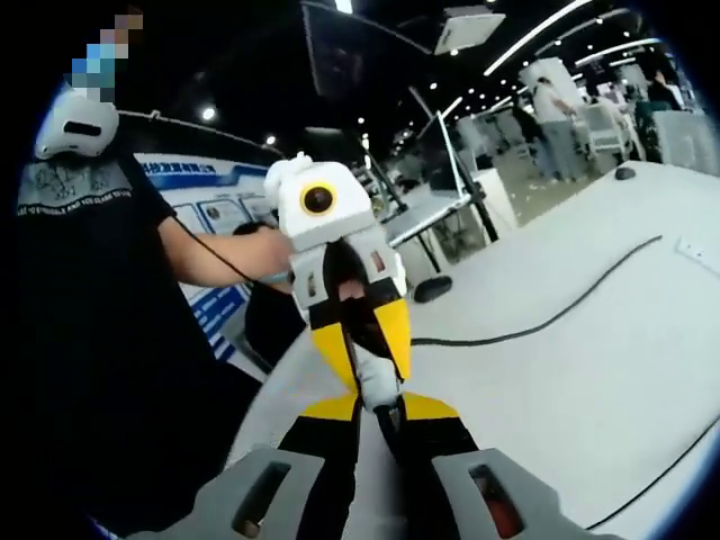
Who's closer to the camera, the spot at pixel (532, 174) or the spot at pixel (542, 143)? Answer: the spot at pixel (542, 143)
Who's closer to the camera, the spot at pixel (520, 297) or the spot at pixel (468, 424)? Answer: the spot at pixel (468, 424)
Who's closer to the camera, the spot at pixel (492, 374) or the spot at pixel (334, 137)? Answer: the spot at pixel (492, 374)
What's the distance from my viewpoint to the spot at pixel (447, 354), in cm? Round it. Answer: 36 centimeters
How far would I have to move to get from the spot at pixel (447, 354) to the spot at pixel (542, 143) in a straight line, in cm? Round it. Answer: 402 centimeters
